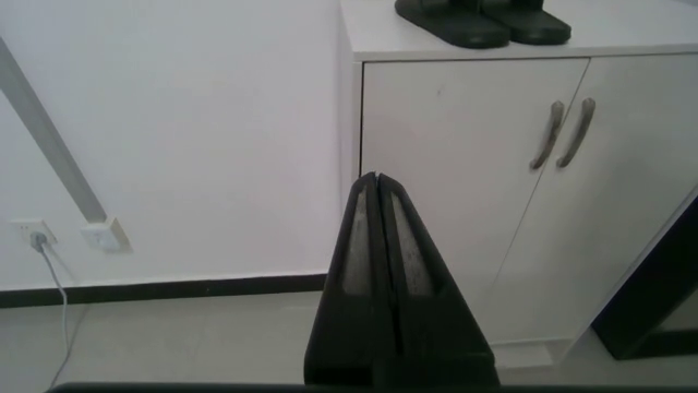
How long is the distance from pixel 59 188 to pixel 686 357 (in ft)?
4.421

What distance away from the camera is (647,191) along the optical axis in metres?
0.443

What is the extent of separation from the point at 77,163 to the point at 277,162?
0.346 m

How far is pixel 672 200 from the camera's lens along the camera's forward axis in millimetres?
456

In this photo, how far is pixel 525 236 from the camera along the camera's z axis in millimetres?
479

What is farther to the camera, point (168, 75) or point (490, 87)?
point (168, 75)

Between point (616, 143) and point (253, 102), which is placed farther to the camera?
point (253, 102)

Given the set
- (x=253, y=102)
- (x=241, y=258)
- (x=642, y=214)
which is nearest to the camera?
(x=642, y=214)

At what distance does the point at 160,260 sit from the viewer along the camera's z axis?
78.3cm

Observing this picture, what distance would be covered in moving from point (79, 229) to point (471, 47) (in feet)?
2.581

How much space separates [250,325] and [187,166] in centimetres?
39.4

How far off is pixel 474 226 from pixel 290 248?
0.447m

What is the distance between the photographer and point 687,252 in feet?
1.904

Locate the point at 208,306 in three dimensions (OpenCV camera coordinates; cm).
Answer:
(-32.7, 25.0, 84.5)

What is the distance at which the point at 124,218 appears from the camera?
70.3cm

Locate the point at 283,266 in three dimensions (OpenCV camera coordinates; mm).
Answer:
(-147, 153, 827)

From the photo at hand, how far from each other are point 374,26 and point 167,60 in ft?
1.131

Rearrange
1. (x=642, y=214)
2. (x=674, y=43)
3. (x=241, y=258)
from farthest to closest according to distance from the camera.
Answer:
(x=241, y=258) → (x=642, y=214) → (x=674, y=43)

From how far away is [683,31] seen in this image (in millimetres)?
356

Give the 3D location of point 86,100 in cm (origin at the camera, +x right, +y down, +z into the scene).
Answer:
(-40.7, -15.6, 55.6)

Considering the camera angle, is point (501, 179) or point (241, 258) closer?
point (501, 179)

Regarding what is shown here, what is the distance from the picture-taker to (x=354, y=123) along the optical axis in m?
0.340

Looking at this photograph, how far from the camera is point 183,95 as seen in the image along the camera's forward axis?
1.847 ft
